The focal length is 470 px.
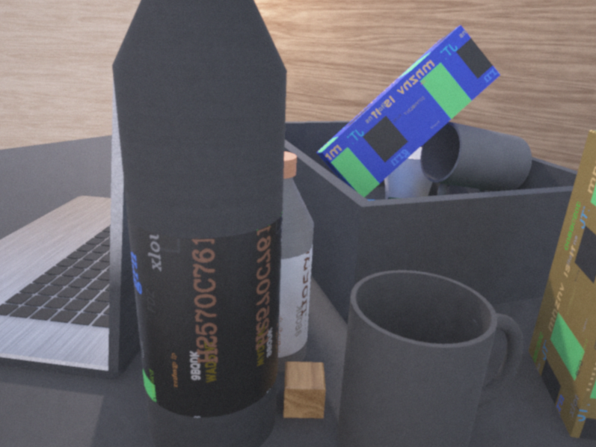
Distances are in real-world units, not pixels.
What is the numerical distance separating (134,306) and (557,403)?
325mm

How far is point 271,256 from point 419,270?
0.716ft

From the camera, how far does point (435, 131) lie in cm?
53.4

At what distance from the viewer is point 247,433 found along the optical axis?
11.40 inches

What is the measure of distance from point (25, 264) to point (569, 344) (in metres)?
0.514

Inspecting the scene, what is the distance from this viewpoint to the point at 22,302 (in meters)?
0.426

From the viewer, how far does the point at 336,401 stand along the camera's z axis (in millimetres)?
344

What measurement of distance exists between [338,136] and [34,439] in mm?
397

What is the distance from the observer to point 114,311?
32.9cm

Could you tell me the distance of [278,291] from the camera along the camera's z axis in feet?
0.924

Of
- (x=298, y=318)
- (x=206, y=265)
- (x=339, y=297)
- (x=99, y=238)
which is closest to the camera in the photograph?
(x=206, y=265)

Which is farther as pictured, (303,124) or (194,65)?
(303,124)

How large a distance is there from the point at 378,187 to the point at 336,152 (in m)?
0.323

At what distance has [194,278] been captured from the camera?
0.238 metres

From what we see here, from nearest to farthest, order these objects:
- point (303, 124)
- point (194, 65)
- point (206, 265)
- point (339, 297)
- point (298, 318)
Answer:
point (194, 65) < point (206, 265) < point (298, 318) < point (339, 297) < point (303, 124)

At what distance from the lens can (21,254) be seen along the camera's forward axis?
51.6cm

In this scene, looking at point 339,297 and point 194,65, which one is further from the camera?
point 339,297

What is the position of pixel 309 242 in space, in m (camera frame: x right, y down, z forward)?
(0.008, 0.014, 0.346)

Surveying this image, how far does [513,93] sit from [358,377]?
0.765 m

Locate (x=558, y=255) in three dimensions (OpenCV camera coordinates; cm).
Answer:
(20.6, 2.5, 36.9)

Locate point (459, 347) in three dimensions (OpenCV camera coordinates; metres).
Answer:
(0.083, 0.064, 0.239)

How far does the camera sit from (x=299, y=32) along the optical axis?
3.727 ft
